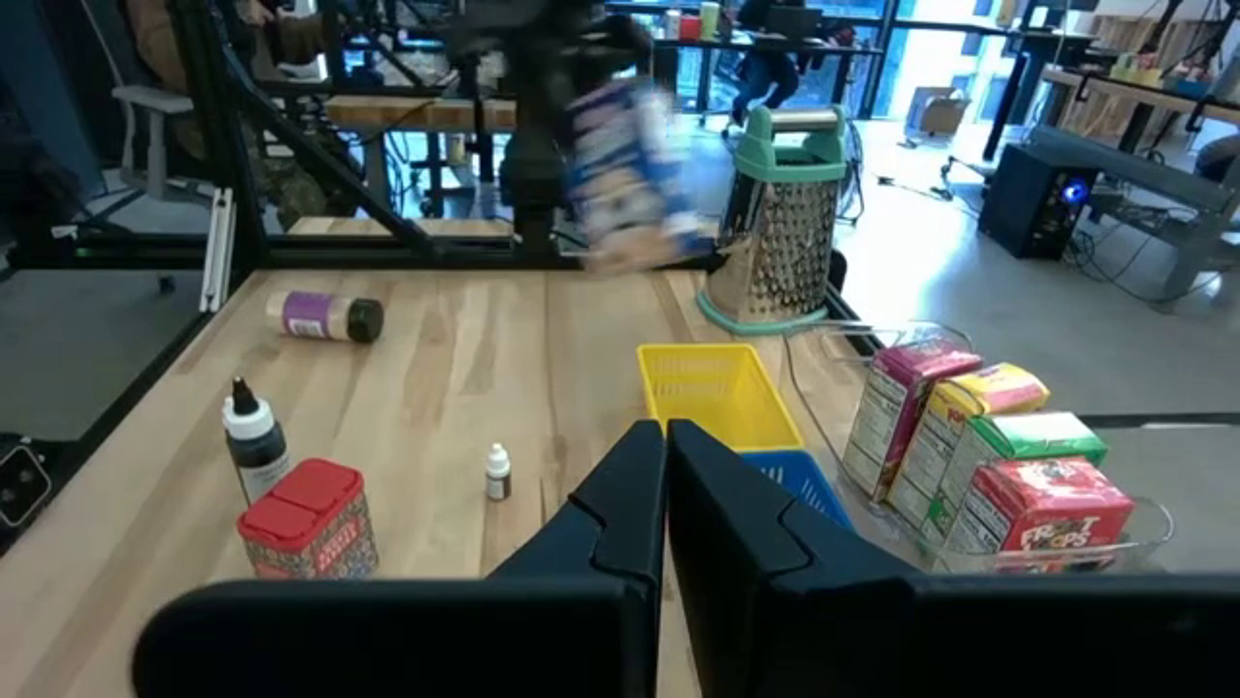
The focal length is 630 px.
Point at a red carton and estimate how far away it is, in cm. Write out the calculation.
Position in the image: (303, 530)
Edge pixels: (239, 521), (368, 517)
Size in the image = √((368 − 239)² + (521 − 517)²) = 129 px
Physical size ≈ 7.3 cm
Distance from the camera = focal length × physical size / size in the image = 630 × 7.3 / 129 = 35.7 cm
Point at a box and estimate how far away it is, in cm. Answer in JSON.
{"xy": [905, 369], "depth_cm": 45.8}
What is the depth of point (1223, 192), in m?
2.383
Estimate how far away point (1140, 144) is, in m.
3.175
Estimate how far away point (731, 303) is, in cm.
74.9
